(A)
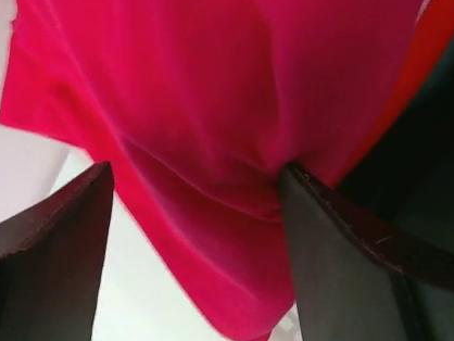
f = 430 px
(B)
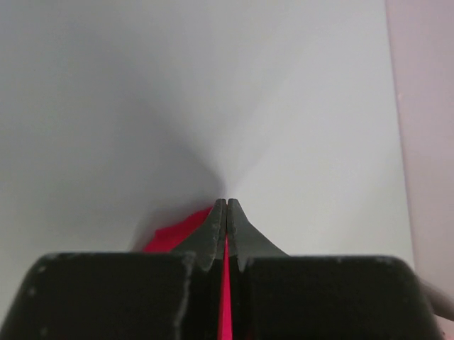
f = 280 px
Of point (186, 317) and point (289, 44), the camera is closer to point (186, 317).
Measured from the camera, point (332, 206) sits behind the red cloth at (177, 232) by 4 in.
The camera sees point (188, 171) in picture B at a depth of 5 in.
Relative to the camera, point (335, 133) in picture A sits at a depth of 6 in.
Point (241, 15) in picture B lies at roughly 5 in from the camera.
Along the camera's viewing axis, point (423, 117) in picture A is 6 in out.
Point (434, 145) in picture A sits 6 in from the camera.
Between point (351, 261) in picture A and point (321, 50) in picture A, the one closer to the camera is point (351, 261) in picture A.
